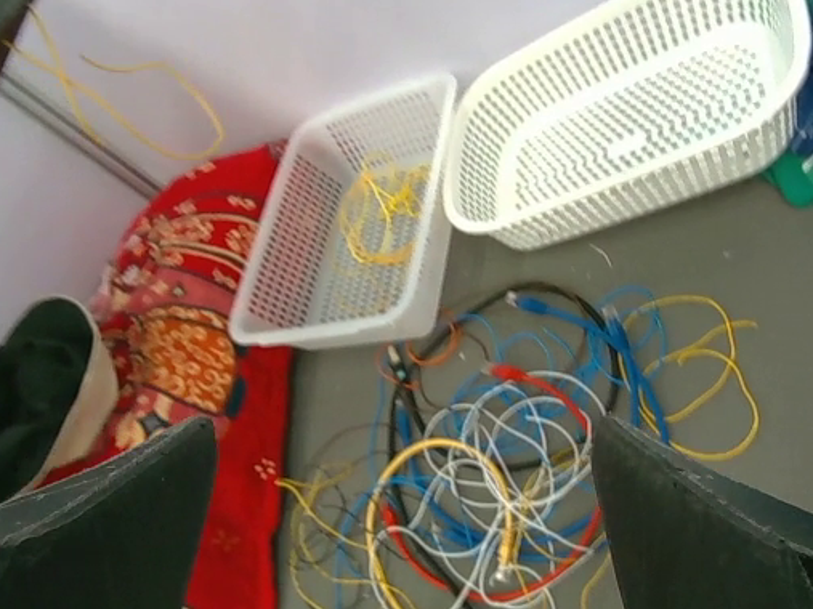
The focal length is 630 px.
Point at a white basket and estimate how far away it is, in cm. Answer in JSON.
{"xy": [651, 103], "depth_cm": 66.7}
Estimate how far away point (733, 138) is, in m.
0.49
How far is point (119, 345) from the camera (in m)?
0.75
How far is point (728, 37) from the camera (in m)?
0.63
